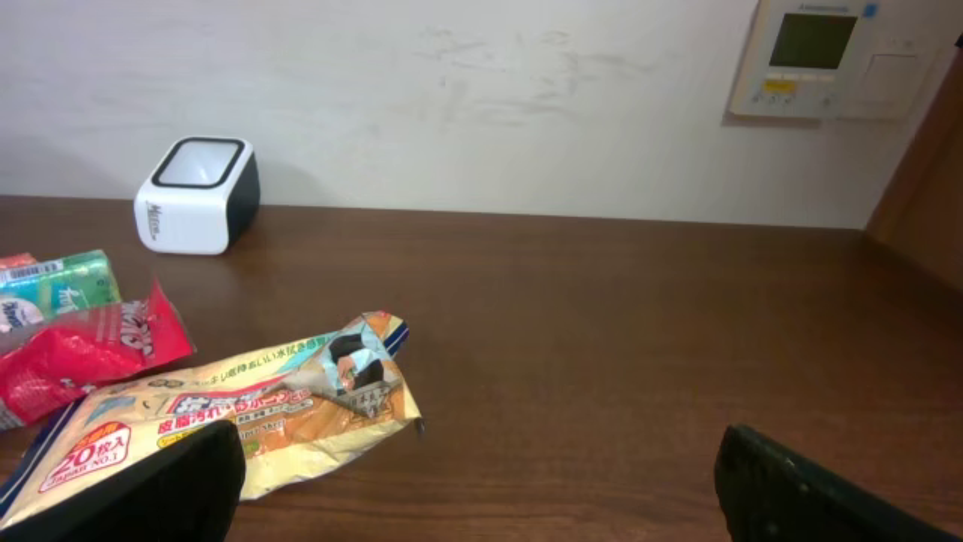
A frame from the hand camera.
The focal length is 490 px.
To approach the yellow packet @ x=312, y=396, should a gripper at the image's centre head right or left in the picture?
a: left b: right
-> a
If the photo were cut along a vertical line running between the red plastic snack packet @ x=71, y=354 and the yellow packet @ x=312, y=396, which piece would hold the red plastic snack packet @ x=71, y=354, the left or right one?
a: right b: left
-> b
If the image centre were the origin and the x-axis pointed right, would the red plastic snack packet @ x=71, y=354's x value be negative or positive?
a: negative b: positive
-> a
